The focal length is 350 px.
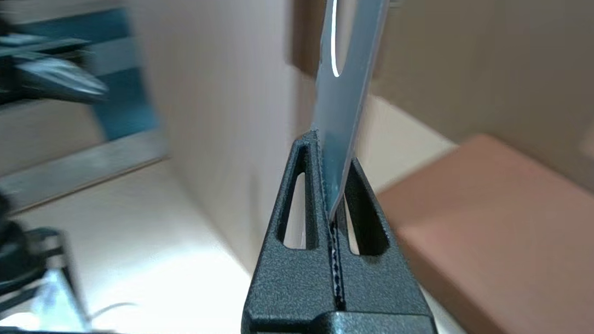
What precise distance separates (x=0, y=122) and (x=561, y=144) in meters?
2.191

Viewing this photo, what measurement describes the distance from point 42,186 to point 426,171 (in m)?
1.403

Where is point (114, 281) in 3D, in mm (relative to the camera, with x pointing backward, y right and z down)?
(-1124, -593, 371)

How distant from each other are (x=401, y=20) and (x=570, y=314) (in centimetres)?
79.4

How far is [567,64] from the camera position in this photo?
2.394 feet

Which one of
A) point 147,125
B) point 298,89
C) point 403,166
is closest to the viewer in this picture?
point 298,89

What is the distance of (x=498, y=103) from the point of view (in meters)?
0.877

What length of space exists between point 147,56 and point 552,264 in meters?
1.127

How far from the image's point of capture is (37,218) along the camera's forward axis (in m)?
1.287

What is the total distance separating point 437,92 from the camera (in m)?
1.007

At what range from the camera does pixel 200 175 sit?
1.122 m

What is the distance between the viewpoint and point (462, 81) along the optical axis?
3.048 ft

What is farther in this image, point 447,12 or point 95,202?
point 95,202

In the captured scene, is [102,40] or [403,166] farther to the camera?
[102,40]

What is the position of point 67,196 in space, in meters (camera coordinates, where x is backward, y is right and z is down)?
(-1.356, -0.904, 0.117)

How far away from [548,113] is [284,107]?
626 mm

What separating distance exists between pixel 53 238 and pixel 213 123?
15.59 inches

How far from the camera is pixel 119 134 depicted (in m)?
1.554

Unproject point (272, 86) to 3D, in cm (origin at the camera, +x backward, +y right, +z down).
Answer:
(-55.6, -3.9, -12.7)

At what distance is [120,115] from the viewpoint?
1.651 metres

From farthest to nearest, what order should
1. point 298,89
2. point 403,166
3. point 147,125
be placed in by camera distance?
point 147,125, point 403,166, point 298,89

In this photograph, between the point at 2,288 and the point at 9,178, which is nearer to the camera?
the point at 2,288

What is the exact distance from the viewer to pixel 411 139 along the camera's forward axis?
1025 mm
